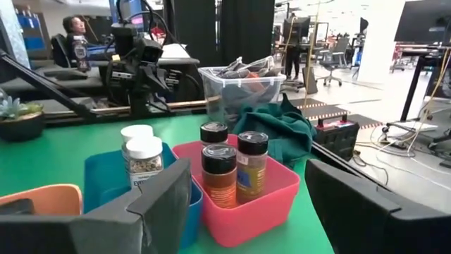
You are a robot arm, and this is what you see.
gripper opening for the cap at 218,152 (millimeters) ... 42
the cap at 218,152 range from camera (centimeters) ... 28.6
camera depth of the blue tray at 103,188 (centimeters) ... 37.2
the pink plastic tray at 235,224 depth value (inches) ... 10.5
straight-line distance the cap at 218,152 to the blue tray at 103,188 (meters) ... 0.221
